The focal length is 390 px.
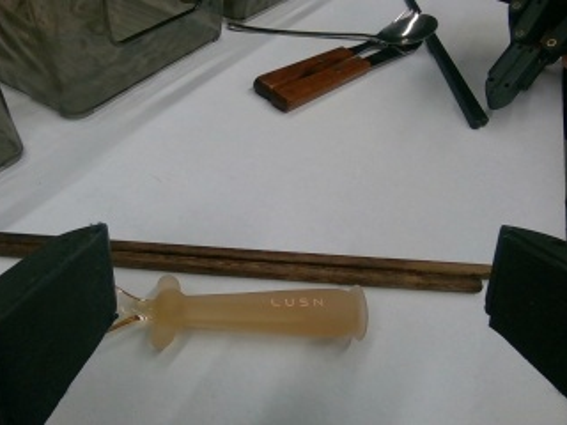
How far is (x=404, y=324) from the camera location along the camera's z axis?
165mm

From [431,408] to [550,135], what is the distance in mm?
241

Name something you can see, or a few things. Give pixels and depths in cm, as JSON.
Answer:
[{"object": "small LUSN-marked handle", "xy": [259, 312], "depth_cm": 14.2}, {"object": "wooden chopsticks", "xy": [245, 262], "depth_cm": 16.9}]

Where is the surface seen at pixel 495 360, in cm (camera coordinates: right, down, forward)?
(8.7, 6.1, 16.2)

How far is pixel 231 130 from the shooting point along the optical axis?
22.9 centimetres

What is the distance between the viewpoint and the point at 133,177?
0.19m

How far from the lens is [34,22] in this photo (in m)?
0.17

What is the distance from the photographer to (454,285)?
6.98 inches

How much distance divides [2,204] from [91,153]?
48 millimetres

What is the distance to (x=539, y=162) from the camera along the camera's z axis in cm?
26.5

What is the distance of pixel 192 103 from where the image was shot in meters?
0.24

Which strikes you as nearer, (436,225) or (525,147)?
(436,225)

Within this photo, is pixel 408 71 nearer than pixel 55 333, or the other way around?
pixel 55 333

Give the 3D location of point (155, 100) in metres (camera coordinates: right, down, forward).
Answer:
(-0.080, -0.070, 0.235)

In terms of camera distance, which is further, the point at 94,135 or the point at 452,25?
the point at 452,25

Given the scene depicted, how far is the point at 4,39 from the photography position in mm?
192

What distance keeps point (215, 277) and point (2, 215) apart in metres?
0.10

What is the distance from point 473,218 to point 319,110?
4.57 inches
